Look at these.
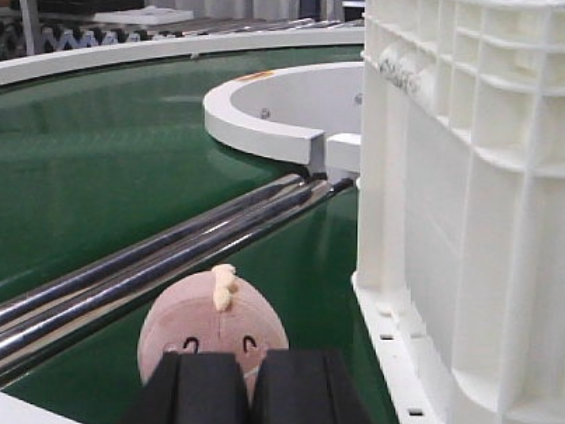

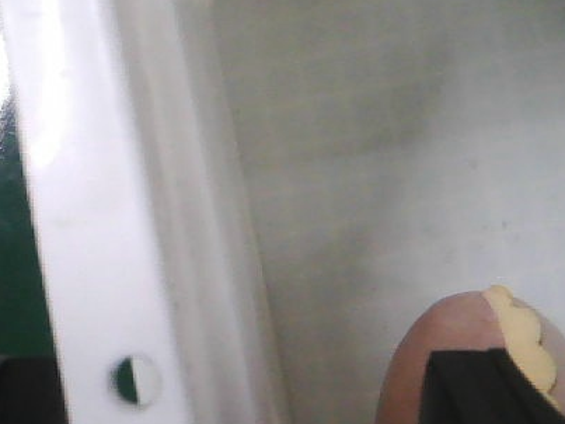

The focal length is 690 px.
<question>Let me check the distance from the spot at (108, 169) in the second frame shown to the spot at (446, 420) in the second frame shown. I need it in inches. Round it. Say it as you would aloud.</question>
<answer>two inches</answer>
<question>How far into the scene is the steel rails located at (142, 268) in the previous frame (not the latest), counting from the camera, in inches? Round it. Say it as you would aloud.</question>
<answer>twenty-three inches</answer>
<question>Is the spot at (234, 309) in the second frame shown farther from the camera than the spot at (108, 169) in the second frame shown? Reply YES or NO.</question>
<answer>YES</answer>
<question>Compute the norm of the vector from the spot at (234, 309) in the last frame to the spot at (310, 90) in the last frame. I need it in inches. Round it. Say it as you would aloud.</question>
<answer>six inches</answer>
